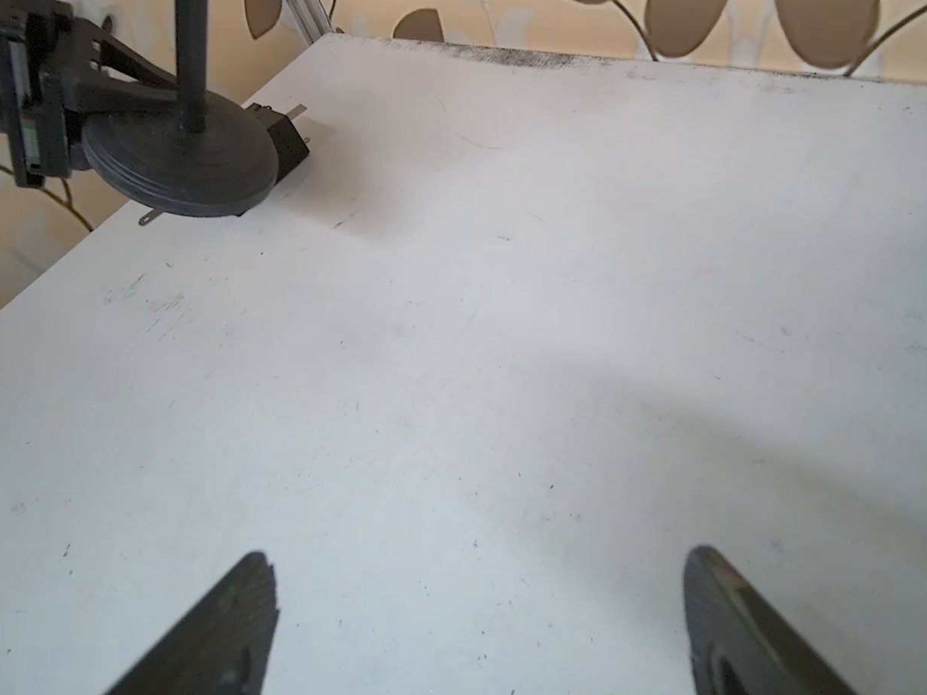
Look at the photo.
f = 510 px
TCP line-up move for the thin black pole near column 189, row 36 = 16.5 cm to the left, 8.0 cm up
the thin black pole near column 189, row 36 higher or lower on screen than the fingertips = higher
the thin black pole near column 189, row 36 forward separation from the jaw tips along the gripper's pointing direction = 26.0 cm
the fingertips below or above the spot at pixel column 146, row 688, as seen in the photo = above
